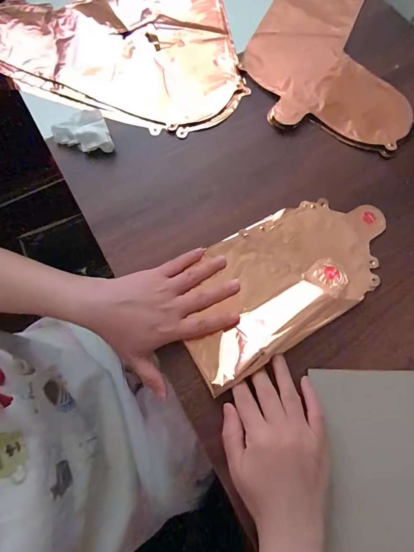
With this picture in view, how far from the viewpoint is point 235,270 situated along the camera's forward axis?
37.6 cm

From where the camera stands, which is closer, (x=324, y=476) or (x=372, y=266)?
(x=324, y=476)

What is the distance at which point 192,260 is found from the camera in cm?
37.3

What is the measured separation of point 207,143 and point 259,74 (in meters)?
0.134

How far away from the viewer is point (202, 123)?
42.9 cm

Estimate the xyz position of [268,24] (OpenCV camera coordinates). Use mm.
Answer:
(93, -389, 471)

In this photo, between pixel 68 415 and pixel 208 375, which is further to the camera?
pixel 68 415

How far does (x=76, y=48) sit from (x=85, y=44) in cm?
1.5

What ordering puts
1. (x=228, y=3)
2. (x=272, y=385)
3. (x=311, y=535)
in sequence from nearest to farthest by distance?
(x=311, y=535) < (x=272, y=385) < (x=228, y=3)

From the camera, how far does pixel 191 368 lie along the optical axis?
1.165 ft

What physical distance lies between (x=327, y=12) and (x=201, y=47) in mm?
208

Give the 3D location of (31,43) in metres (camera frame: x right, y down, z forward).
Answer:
(-0.260, -0.346, 0.455)

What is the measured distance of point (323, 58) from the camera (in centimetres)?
45.3

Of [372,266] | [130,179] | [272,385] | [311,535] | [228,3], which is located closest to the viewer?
[311,535]

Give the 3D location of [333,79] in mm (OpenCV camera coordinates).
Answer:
(181, -283, 448)

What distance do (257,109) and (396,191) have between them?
0.209m

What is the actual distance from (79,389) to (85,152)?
304 mm

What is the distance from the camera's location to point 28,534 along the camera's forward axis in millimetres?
257

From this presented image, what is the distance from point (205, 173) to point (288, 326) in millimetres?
216

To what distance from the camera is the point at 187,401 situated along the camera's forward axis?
0.349 m

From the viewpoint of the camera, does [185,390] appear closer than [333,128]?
Yes

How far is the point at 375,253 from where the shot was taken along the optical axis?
389mm

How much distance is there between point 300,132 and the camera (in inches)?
16.90
